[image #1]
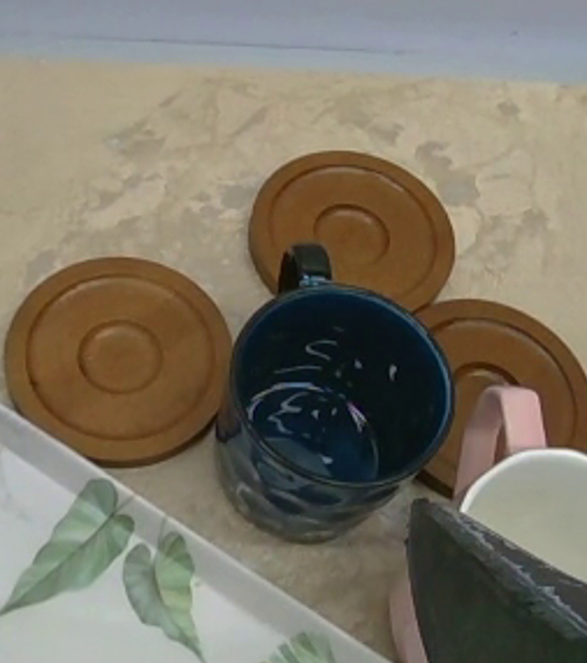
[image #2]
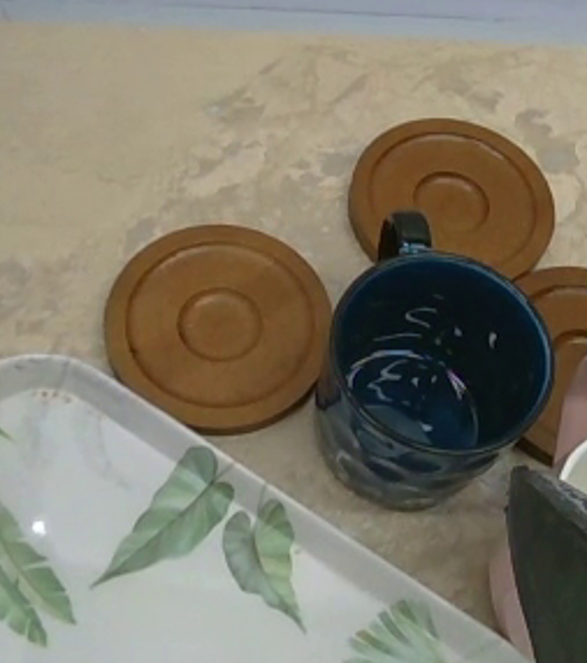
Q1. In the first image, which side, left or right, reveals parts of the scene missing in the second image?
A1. right

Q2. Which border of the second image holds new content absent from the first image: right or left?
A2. left

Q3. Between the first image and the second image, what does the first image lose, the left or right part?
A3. left

